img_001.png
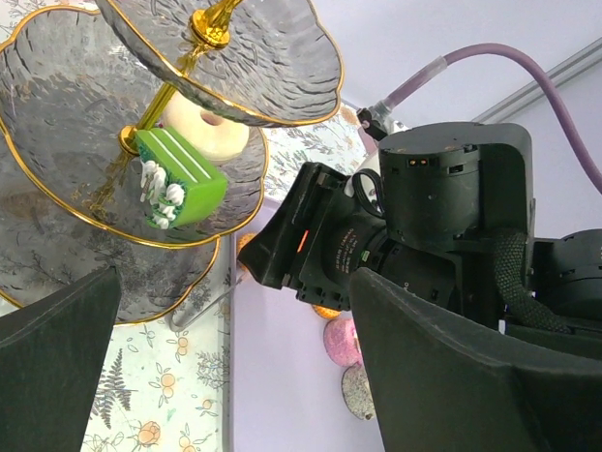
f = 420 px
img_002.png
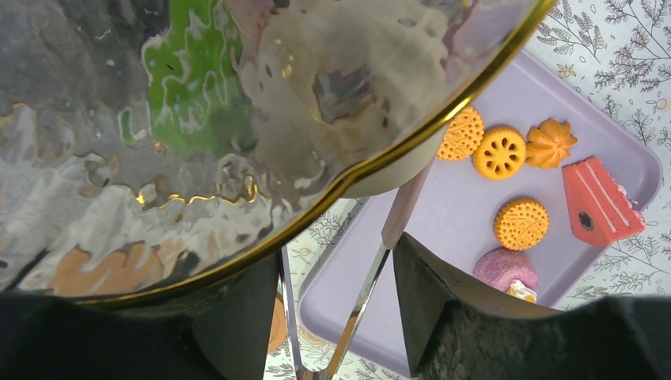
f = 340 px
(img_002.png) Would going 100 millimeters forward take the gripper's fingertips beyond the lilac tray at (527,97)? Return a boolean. false
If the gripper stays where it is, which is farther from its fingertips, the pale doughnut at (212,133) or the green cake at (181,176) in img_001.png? pale doughnut
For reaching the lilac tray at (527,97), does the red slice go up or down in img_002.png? up
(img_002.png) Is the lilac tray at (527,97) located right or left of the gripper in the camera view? right
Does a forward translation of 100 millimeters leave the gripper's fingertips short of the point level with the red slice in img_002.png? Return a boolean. false
